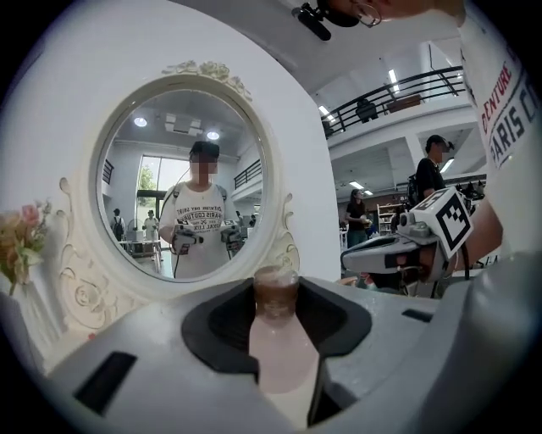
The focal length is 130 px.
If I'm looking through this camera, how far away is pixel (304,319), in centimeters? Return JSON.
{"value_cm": 7.8}
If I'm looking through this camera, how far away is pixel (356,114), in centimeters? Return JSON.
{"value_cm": 237.9}
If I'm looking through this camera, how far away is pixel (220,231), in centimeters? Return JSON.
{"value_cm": 32.5}
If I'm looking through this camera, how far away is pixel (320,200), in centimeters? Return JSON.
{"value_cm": 63.1}
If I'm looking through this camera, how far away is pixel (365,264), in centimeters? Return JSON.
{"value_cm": 14.5}
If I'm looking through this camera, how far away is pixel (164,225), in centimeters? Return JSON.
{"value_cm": 24.6}
